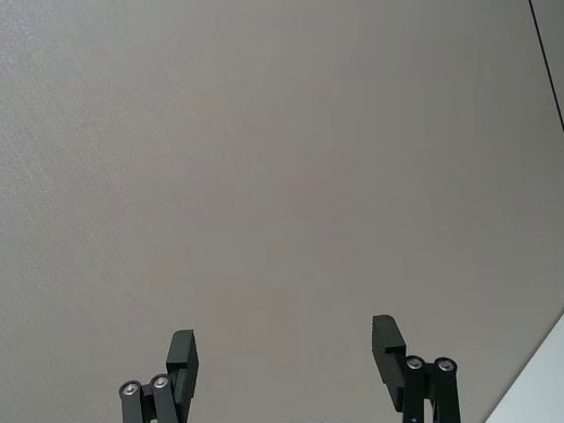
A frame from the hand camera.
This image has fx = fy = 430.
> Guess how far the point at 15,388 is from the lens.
Approximately 7.8in.
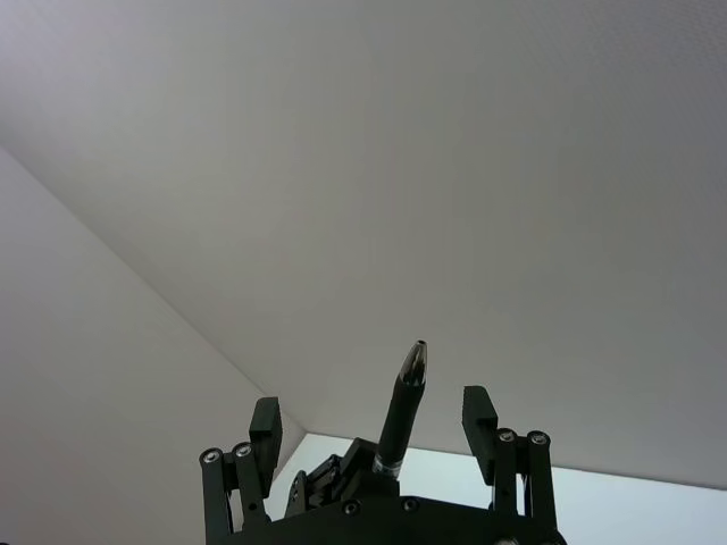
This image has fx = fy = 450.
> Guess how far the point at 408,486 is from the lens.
Approximately 23.0in.
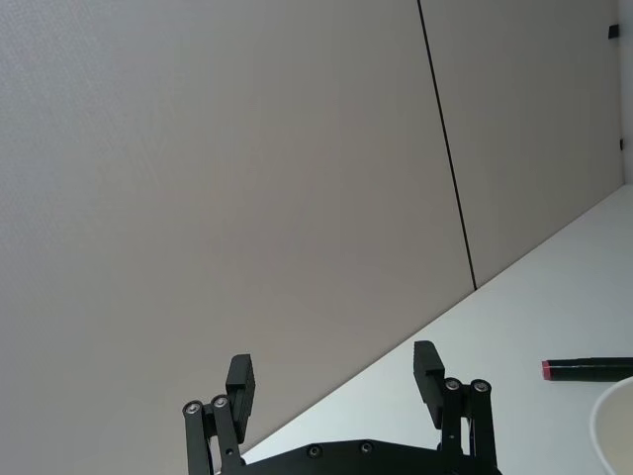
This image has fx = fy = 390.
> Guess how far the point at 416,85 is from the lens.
Approximately 16.8in.
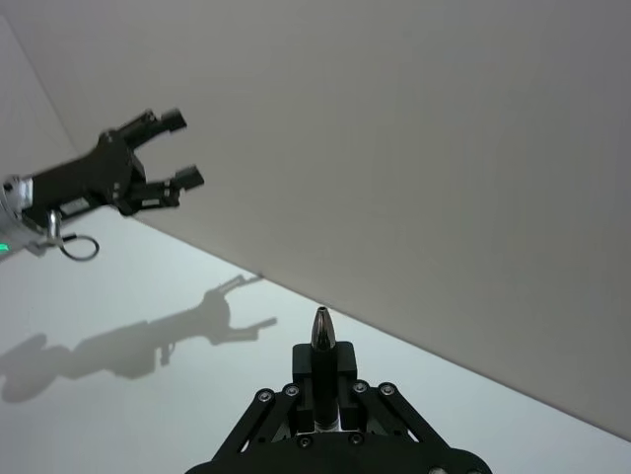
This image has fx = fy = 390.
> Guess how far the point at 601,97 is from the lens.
Approximately 8.8in.
